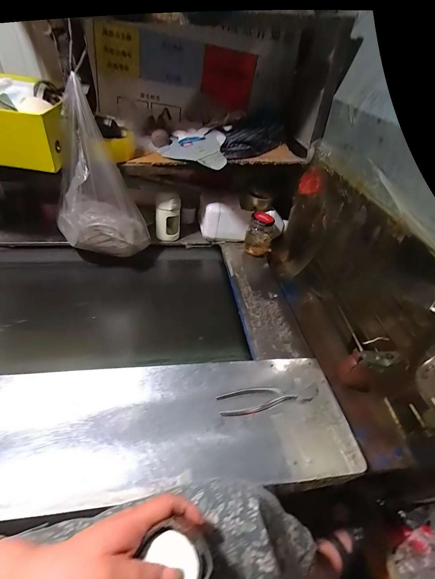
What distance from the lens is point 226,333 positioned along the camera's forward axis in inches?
28.18

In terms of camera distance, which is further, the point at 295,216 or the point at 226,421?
the point at 295,216

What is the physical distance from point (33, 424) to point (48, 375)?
85mm

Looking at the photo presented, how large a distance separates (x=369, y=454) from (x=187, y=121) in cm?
101.8

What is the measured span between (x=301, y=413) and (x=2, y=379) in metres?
0.540

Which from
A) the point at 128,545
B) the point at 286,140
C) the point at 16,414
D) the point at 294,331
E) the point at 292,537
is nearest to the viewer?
the point at 128,545

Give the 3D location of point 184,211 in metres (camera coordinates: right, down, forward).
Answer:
(-0.116, -0.276, 1.058)

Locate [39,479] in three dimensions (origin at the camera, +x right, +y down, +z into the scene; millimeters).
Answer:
(-265, 282, 444)

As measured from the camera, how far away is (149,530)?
263 millimetres

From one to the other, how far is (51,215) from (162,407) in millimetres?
787

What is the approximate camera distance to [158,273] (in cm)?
87.8

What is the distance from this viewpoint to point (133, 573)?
233 mm

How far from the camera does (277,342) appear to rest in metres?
0.680

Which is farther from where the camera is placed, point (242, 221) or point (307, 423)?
point (242, 221)

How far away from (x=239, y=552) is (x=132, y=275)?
66.5 centimetres

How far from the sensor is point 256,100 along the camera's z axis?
96.1 cm

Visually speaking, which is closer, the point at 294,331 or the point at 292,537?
the point at 292,537

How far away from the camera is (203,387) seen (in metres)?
0.565

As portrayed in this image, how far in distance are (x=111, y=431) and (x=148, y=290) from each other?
40.6cm

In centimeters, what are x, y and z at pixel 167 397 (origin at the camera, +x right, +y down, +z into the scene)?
(-9.1, 19.9, 54.9)

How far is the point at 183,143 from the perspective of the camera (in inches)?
33.15

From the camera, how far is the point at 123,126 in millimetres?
802

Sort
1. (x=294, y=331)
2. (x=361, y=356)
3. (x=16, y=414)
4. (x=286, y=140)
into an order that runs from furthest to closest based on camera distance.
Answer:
(x=286, y=140) → (x=294, y=331) → (x=361, y=356) → (x=16, y=414)
